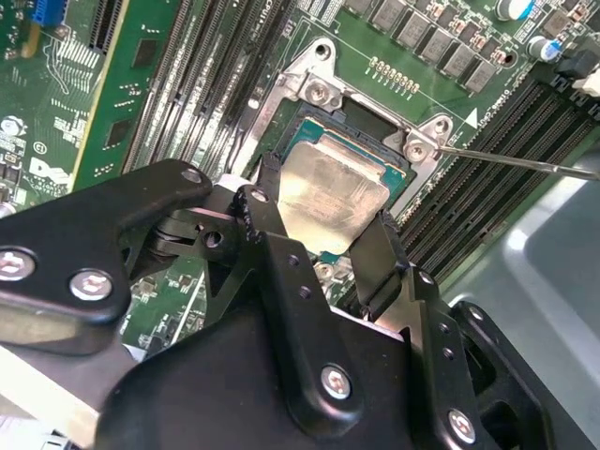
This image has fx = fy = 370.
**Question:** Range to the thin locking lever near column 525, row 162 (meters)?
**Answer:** It's 0.112 m away.

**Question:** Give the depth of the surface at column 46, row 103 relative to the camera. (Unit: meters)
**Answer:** Somewhere near 0.141 m.

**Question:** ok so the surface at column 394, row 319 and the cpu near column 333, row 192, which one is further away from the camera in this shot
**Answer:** the cpu near column 333, row 192

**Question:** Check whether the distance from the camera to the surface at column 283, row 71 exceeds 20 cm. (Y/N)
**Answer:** N

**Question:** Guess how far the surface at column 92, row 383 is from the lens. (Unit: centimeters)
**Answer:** It's 5.6 cm away.

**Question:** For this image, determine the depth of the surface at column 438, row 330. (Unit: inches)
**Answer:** Roughly 3.6 in.

